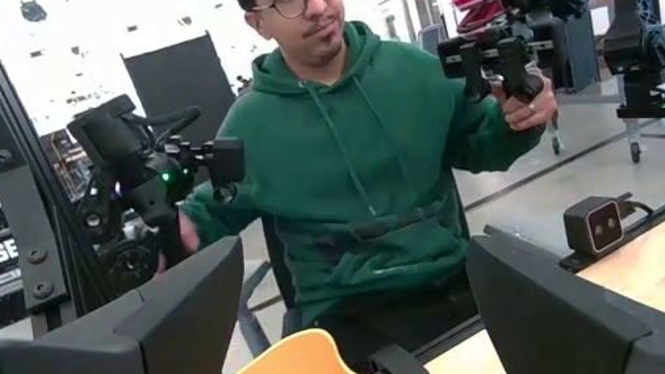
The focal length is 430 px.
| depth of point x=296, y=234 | 64cm |
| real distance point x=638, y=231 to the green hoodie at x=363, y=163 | 33cm |
